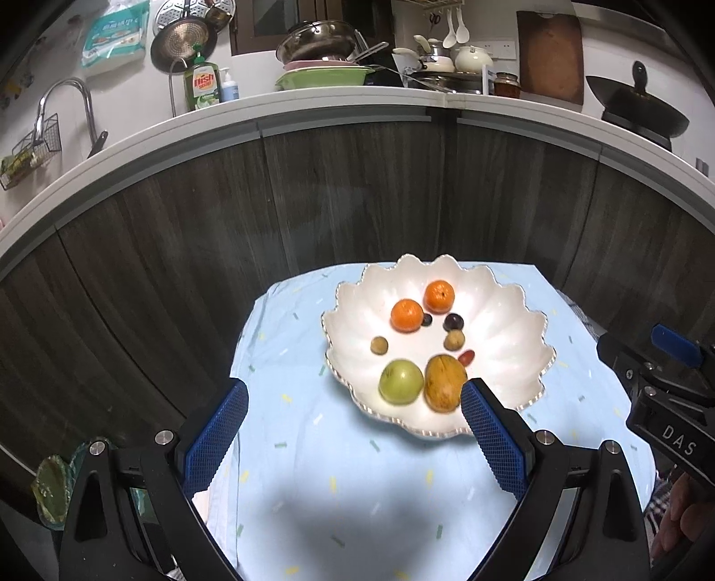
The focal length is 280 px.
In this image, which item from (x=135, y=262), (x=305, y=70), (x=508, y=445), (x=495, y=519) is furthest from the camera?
(x=305, y=70)

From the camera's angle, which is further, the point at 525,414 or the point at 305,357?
the point at 305,357

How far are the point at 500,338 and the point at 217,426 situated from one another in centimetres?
36.8

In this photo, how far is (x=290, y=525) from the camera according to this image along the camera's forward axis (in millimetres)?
195

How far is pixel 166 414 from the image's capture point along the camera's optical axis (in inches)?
21.35

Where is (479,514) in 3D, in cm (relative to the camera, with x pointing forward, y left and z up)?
(18.9, -12.2, -20.6)

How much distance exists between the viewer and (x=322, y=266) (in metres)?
0.59

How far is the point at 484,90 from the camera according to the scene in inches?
26.72

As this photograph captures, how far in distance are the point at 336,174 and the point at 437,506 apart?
54.3cm

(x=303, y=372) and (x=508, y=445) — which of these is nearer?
(x=508, y=445)

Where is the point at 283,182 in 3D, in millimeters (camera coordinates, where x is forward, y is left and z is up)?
(444, 125, 215)

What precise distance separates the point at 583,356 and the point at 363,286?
36.3cm

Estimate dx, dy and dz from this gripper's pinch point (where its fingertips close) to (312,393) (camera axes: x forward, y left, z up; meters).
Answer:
(0.187, 0.051, -0.074)

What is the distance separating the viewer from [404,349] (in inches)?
14.03

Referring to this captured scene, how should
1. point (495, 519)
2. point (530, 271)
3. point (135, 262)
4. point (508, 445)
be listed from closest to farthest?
point (508, 445), point (495, 519), point (135, 262), point (530, 271)

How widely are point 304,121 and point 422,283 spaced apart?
344 mm

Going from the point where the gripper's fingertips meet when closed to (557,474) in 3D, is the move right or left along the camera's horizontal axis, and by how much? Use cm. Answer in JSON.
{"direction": "right", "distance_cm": 5.5}

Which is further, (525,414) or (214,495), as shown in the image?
(525,414)

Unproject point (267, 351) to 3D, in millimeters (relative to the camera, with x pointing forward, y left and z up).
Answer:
(367, 121, -67)

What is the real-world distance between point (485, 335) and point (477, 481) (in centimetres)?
20.7

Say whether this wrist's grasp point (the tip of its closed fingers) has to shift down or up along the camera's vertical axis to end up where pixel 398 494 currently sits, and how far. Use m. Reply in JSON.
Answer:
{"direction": "down", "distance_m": 0.152}

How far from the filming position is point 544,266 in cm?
48.9

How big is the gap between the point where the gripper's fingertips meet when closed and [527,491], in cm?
9.5

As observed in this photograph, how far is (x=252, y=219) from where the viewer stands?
1.476 ft

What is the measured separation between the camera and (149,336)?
0.43 metres

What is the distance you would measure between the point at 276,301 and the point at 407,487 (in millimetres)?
346

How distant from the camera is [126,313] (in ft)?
1.26
